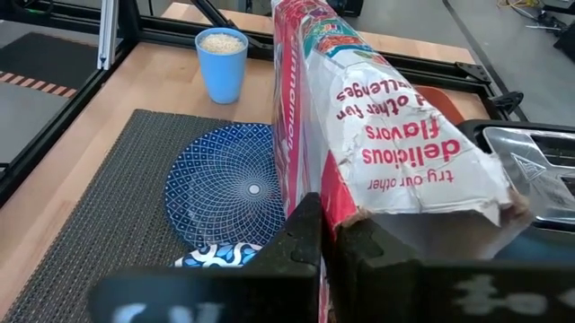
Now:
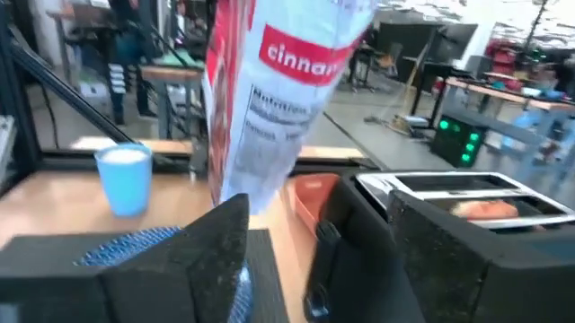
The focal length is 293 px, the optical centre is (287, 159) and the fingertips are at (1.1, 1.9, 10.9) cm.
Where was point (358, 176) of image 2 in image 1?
[485, 128]
